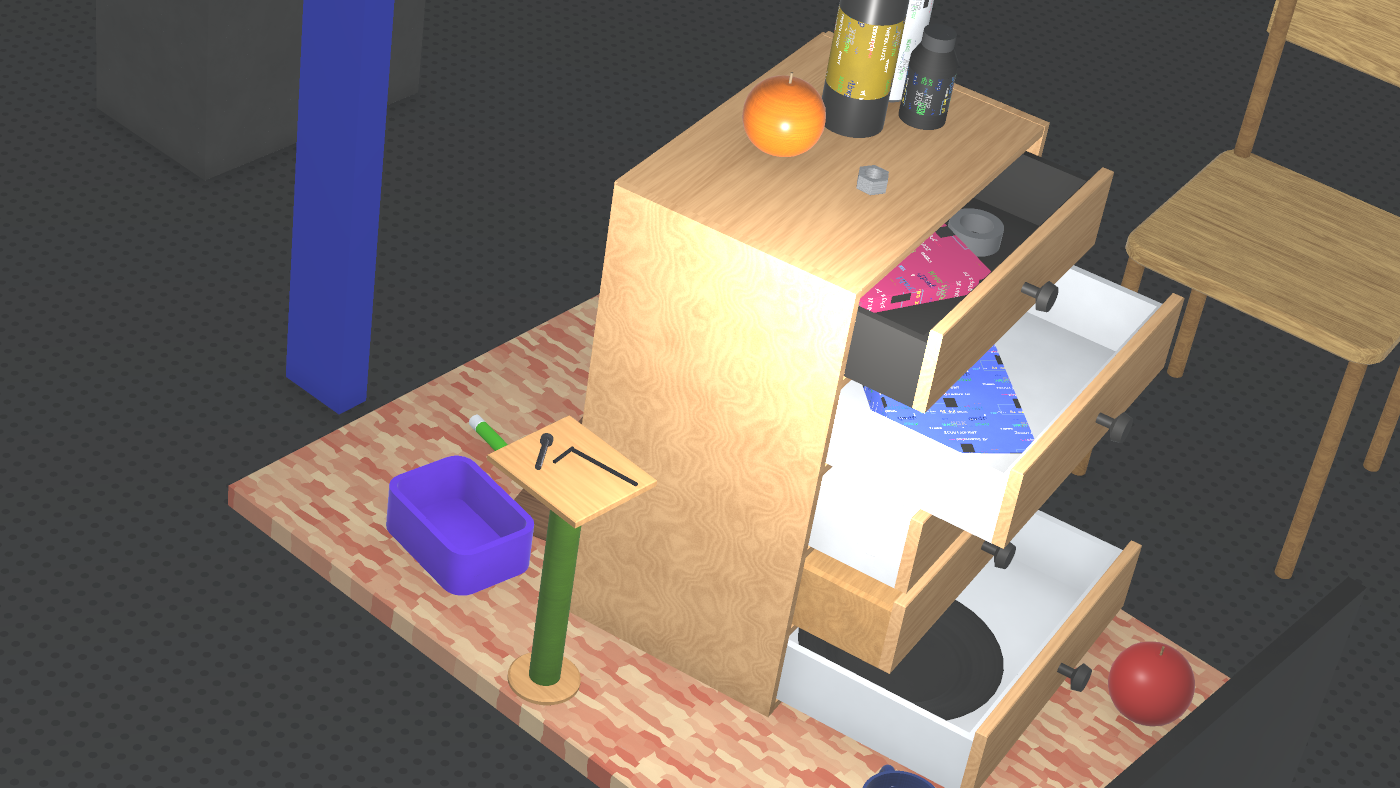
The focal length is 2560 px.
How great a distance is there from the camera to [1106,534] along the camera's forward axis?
4.151 m

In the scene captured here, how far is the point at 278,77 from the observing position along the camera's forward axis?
462.9 cm

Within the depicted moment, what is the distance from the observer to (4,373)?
410.0 cm

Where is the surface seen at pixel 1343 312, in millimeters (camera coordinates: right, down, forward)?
(987, -125, 3922)

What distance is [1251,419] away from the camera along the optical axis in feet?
14.647

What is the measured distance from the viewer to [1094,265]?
4796 millimetres

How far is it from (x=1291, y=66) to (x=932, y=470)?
3635 mm

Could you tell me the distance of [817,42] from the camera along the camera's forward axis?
7.977 ft

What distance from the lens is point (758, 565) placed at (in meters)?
2.300

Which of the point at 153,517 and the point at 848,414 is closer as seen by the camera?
the point at 848,414

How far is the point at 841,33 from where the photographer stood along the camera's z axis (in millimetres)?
2251

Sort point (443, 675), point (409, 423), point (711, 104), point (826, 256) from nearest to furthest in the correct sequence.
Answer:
point (826, 256)
point (409, 423)
point (443, 675)
point (711, 104)

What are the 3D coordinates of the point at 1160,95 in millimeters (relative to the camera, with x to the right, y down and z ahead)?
(965, -626, 5360)

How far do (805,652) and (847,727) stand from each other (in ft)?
0.267

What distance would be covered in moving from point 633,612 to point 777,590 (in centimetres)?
17.8

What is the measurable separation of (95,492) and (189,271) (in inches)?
24.07

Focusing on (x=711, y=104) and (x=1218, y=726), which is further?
(x=711, y=104)
